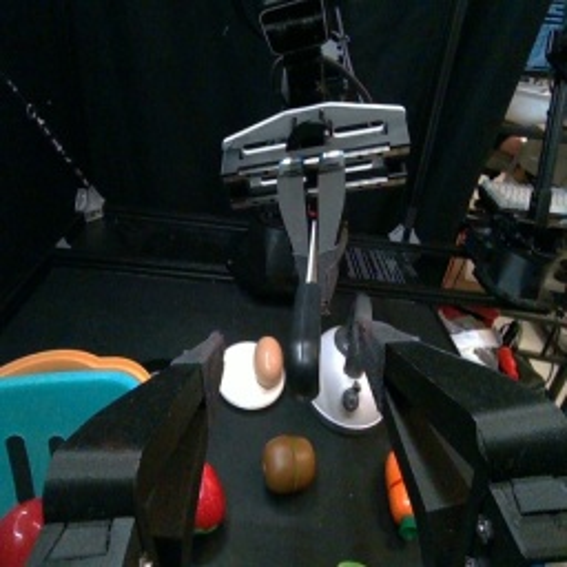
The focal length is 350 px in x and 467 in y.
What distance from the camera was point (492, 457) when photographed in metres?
0.071

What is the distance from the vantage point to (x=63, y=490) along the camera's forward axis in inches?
2.69

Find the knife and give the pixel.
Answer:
[313, 222]

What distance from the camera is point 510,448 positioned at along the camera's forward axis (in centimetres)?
7.2

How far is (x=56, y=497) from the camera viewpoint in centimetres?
6.8
